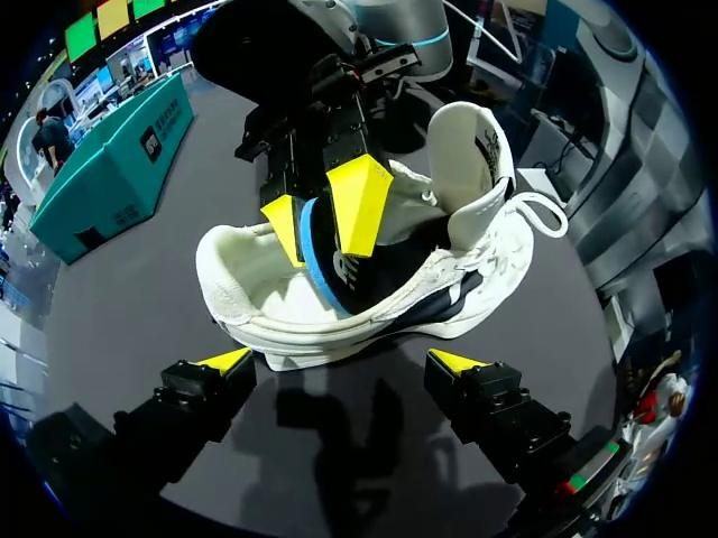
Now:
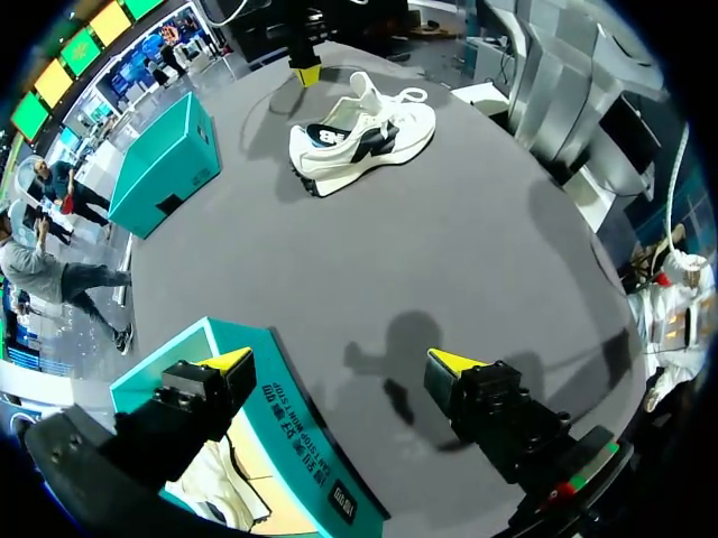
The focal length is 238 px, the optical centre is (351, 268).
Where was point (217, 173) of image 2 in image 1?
[148, 216]
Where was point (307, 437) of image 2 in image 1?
out of view
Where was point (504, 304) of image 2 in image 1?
out of view
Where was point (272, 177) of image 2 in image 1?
hidden
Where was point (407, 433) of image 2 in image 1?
out of view
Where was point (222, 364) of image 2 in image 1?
on the gripper
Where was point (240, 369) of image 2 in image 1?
on the gripper
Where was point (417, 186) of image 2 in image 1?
hidden
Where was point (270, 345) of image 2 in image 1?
out of view
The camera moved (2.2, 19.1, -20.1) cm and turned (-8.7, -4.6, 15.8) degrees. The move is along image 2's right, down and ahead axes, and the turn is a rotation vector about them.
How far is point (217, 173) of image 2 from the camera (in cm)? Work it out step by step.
In image 1: (148, 216)
Lens distortion: too large to triangulate
Depth ≈ 46.7 cm
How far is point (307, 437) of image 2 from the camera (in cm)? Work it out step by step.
In image 1: out of view, so can't triangulate
Depth ≈ 23.1 cm
